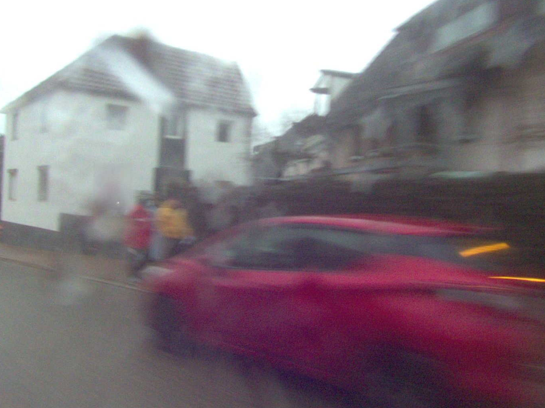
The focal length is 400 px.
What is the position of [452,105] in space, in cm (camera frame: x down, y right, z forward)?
(-197, 367, 850)

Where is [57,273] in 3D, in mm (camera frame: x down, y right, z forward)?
(1724, -5448, 9740)

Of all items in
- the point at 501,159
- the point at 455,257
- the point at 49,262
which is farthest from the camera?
the point at 49,262

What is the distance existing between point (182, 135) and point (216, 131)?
4.70 feet

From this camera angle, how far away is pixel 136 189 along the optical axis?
14.5 metres

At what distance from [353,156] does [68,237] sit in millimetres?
9988

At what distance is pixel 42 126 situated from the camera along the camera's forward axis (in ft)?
47.4

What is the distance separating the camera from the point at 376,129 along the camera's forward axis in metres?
13.0

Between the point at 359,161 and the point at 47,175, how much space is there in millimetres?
10991

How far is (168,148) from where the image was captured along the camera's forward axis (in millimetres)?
15114

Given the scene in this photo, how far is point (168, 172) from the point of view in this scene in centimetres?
1519

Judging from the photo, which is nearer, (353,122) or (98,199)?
(353,122)

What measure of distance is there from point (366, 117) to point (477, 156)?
2.50 m

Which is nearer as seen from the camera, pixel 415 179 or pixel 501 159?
pixel 415 179

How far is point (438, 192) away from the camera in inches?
229

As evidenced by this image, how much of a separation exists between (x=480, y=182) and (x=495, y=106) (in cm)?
410

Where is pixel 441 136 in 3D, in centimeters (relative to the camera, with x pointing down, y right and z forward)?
(-165, 420, 1037)

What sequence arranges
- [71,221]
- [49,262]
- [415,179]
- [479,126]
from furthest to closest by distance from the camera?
[71,221] → [49,262] → [479,126] → [415,179]

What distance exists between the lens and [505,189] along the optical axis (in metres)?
5.42

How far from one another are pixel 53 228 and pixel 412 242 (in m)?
13.6

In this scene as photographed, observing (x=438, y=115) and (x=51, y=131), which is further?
(x=51, y=131)

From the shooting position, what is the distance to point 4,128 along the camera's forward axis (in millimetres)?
17113

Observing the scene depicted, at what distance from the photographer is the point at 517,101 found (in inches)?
321
